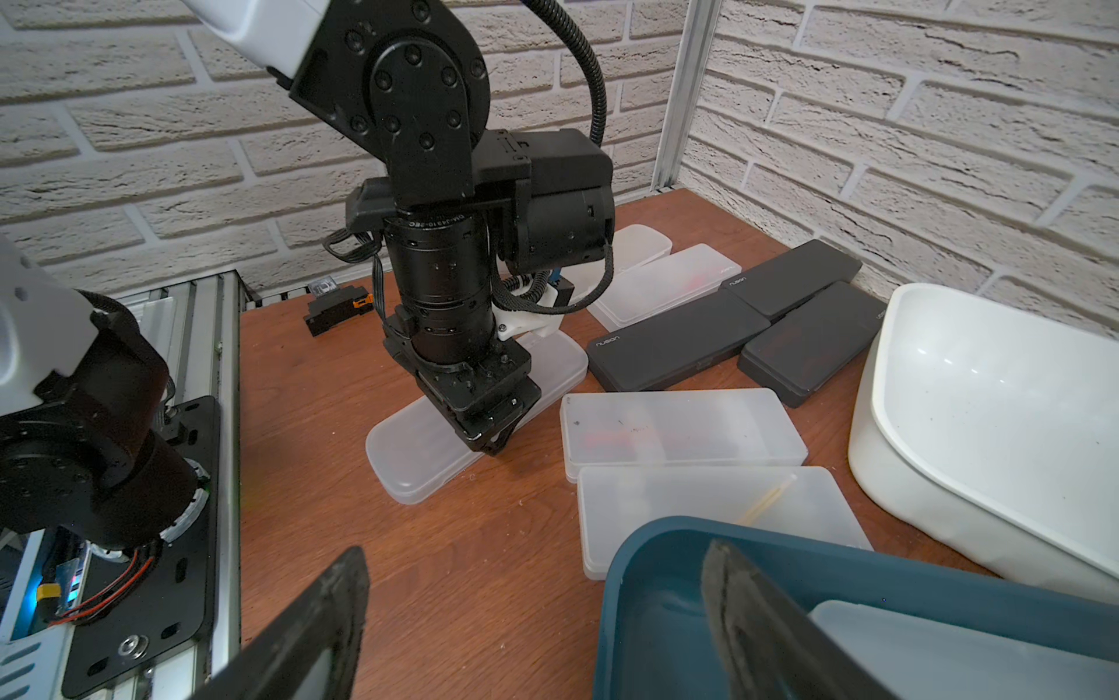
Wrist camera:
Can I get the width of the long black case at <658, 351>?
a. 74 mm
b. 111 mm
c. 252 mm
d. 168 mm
a.
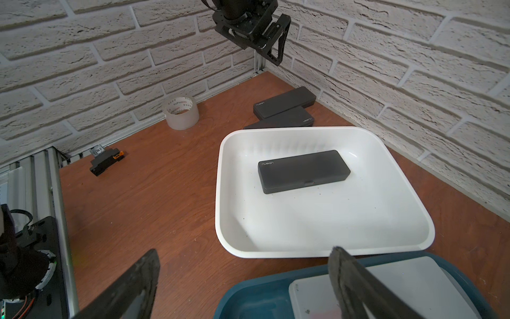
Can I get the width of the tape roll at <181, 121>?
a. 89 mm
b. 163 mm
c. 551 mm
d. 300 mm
a.
